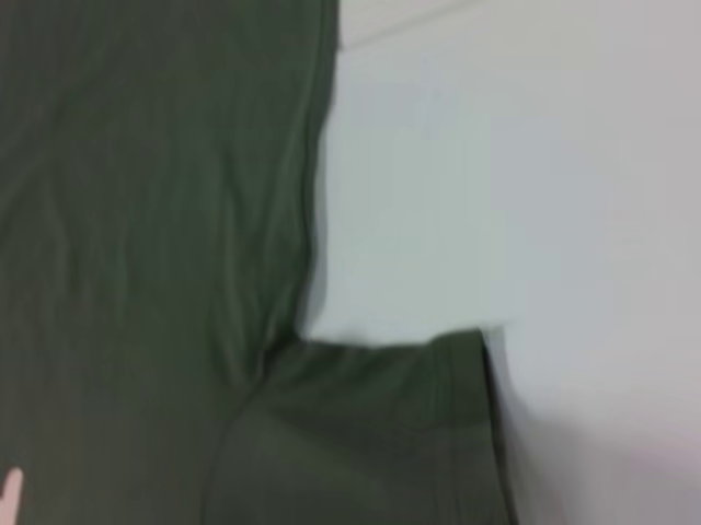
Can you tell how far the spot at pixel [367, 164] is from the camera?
about 340 mm

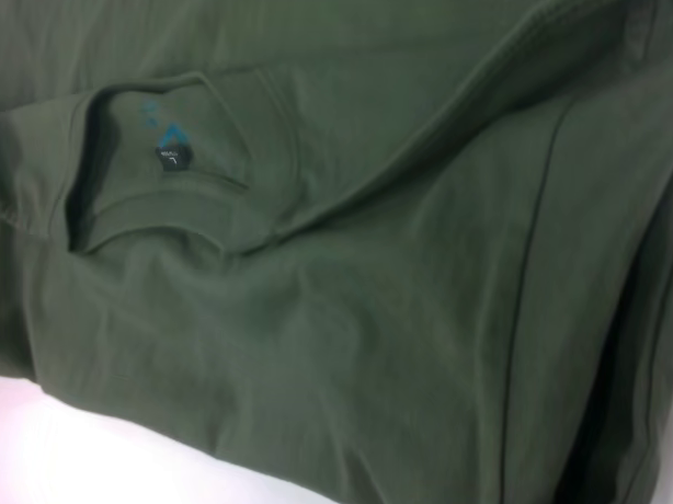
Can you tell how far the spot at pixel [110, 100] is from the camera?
about 387 mm

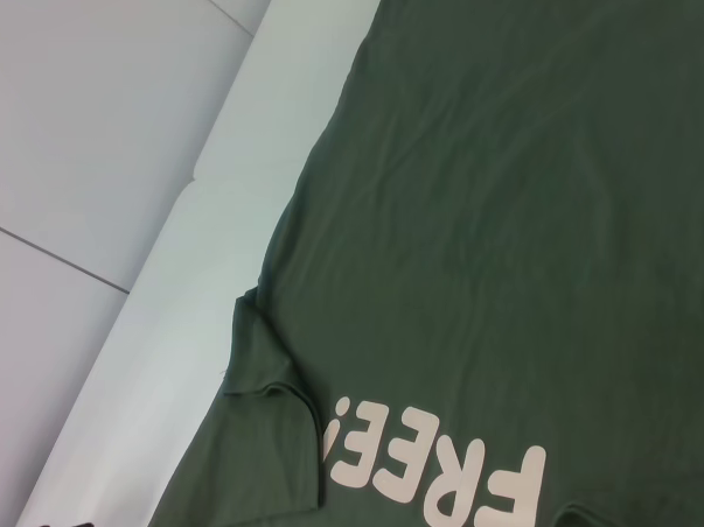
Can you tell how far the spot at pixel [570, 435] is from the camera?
about 342 mm

